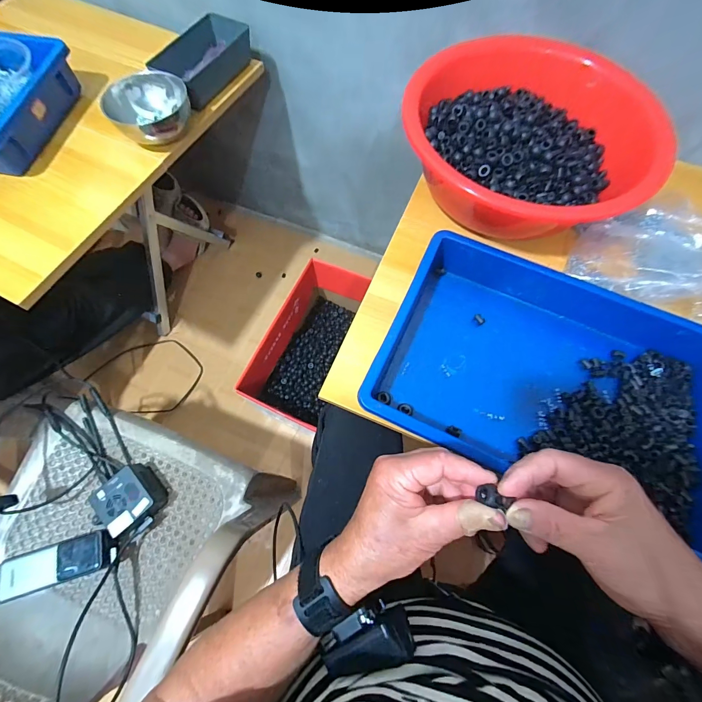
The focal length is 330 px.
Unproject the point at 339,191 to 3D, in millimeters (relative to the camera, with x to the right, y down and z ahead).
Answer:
(-33, -438, 906)

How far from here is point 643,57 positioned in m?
0.470

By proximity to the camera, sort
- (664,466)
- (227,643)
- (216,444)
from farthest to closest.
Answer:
(216,444) > (664,466) > (227,643)

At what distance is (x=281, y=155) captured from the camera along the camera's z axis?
2.872 feet

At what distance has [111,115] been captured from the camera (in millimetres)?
513

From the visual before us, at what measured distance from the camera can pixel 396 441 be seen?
406 millimetres

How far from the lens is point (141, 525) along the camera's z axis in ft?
1.658

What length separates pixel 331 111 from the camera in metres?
0.739

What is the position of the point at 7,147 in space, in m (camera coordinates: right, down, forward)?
(-0.507, -0.301, 0.488)

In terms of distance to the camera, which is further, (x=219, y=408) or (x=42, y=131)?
(x=219, y=408)

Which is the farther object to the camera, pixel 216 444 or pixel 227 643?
pixel 216 444

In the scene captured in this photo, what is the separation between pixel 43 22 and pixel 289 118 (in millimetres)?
556

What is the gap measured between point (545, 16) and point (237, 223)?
0.933m

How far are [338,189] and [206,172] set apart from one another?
48.0 cm

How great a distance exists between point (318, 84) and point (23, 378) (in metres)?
0.844

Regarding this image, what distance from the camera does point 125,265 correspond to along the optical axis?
2.757 feet

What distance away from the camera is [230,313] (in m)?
1.013

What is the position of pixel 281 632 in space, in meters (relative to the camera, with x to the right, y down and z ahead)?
(-0.052, 0.209, 0.246)

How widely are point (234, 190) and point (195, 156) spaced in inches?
5.61

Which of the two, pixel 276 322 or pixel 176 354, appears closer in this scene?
pixel 276 322

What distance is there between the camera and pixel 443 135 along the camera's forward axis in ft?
1.528

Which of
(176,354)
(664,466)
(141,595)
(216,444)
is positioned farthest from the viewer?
(176,354)

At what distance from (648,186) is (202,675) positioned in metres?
0.638
